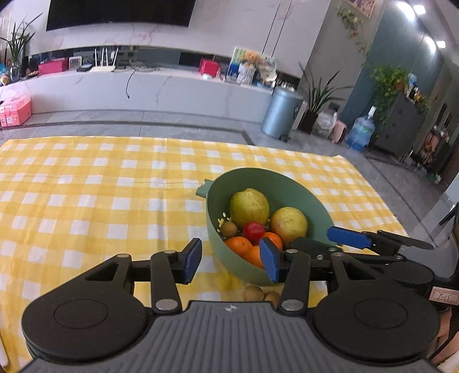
**Question:** Does the grey bin near <286, 102> measure over 0.15 m across? Return a boolean.
**Answer:** True

**Question:** When the green bowl near <283, 192> is the comparison point, does the grey bin near <286, 102> sit closer to the camera or farther from it?
**Answer:** Farther.

**Question:** In camera depth, does carrying the orange near <239, 245> to the grey bin near <286, 102> take it farther from the lens or closer to the lens?
**Answer:** Farther.

**Question:** Which direction in the image, down or up, should the orange near <239, 245> be moved toward the grey bin near <286, 102>?
**Answer:** Up.

**Question:** In the image, does the green bowl near <283, 192> appear up or down from the grey bin near <286, 102>?
**Answer:** Down.

